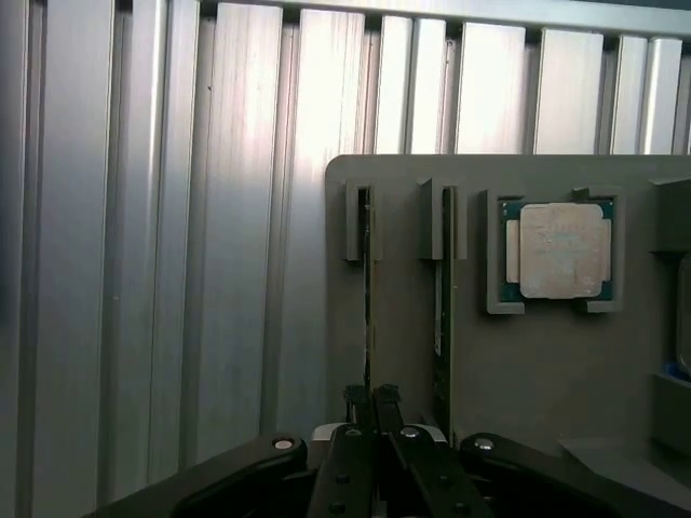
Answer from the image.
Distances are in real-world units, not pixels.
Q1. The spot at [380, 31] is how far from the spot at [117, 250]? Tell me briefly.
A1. roughly 17 cm

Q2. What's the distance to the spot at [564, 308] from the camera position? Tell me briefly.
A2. Somewhere near 21 cm.

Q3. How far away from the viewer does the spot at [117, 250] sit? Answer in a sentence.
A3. That's 21 cm.

